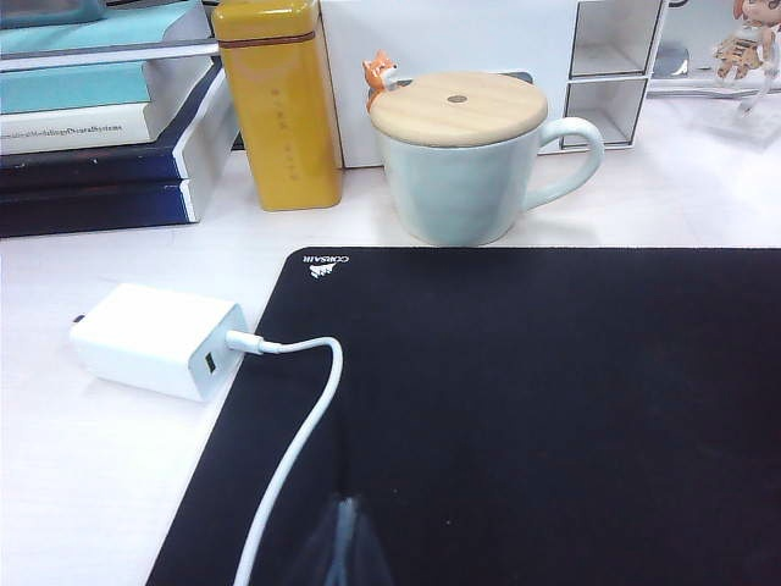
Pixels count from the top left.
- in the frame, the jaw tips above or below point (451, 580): above
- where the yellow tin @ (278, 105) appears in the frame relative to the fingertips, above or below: above
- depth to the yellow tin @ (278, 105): 35.8cm
